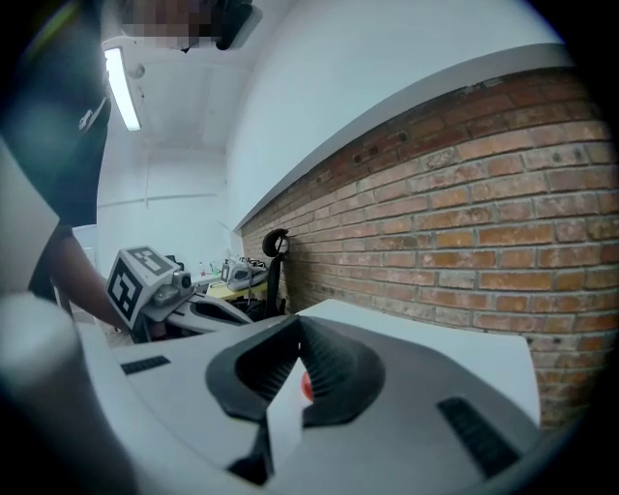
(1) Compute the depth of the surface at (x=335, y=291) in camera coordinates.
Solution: approximately 73.5 centimeters
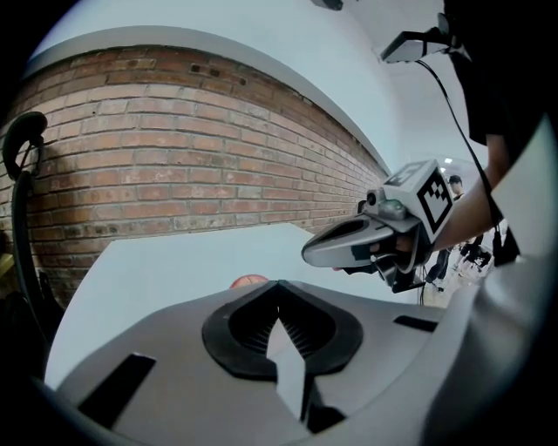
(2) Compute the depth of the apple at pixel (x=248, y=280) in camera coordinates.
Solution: approximately 18.1 centimeters
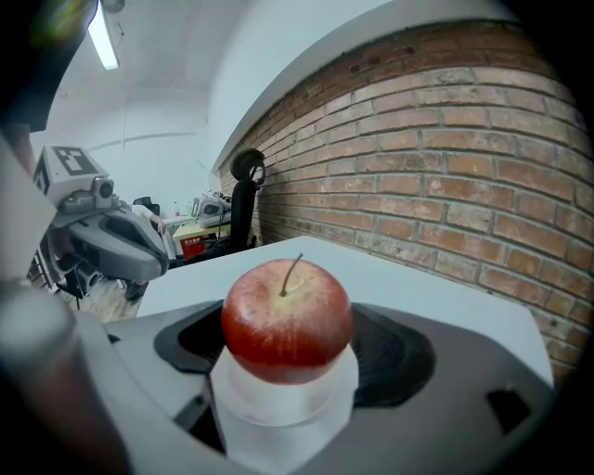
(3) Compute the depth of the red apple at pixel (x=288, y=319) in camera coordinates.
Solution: approximately 6.1 centimeters
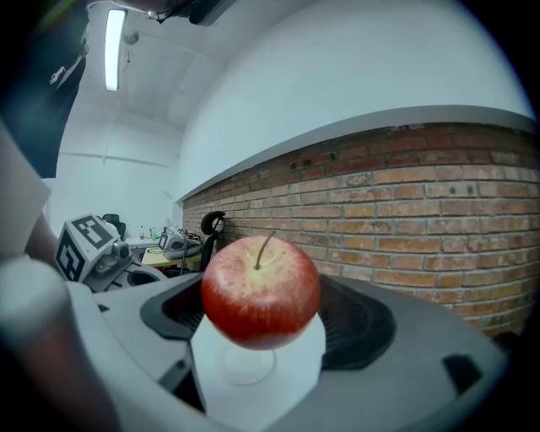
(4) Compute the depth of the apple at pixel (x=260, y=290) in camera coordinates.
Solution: approximately 5.9 centimeters
